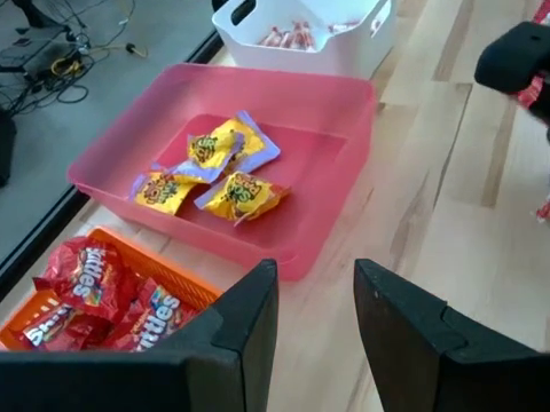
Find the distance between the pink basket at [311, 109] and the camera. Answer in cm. 38.0 centimetres.
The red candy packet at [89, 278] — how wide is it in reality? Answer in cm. 7.0 centimetres.
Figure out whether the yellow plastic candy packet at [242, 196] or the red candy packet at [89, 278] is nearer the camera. The red candy packet.
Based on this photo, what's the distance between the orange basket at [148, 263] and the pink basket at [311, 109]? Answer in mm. 217 millimetres.
